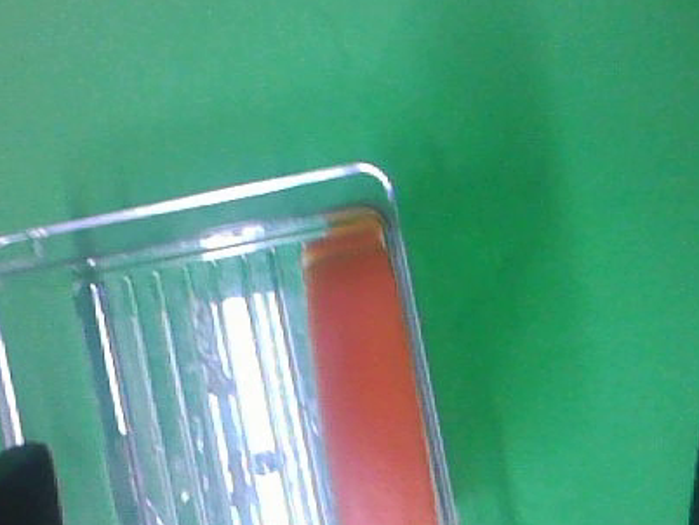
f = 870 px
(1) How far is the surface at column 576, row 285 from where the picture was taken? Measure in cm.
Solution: Around 29.7 centimetres.
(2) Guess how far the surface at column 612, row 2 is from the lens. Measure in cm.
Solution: Around 28.7 centimetres.
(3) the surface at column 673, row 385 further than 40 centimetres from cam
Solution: No.
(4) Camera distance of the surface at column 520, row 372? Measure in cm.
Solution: Around 30.2 centimetres.
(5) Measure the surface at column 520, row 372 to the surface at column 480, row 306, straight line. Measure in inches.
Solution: Around 1.1 inches.
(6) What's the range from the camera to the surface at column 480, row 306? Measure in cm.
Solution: Around 30.2 centimetres.
